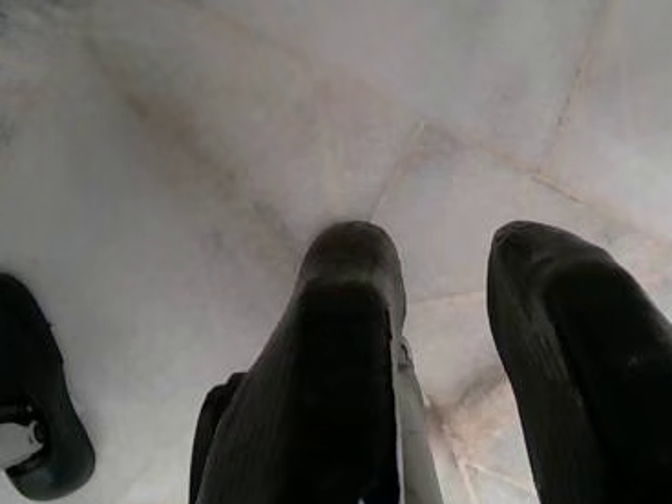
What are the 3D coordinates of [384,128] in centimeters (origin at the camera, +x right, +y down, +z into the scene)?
(4.2, -10.7, 63.4)

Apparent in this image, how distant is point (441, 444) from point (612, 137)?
0.999 feet

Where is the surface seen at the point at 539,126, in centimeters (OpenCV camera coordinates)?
(17.7, -10.9, 62.7)

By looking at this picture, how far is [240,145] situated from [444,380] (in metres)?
0.27

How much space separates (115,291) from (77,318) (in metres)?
0.04

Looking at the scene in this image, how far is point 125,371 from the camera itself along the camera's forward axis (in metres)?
0.66

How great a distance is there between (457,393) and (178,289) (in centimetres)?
25.9

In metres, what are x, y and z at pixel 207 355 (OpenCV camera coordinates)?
(-0.111, 0.088, 0.654)

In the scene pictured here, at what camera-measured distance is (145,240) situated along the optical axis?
0.65 m

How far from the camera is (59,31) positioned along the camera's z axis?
64.6 centimetres

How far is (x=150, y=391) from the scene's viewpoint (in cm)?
65.8

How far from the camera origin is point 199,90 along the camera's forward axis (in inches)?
25.26

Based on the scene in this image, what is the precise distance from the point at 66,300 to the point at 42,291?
2.3cm

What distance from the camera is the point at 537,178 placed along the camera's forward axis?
629 mm

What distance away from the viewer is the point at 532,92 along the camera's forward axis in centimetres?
62.5

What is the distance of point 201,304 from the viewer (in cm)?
65.1

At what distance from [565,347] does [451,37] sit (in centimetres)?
59.6

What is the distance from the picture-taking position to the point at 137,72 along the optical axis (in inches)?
25.35
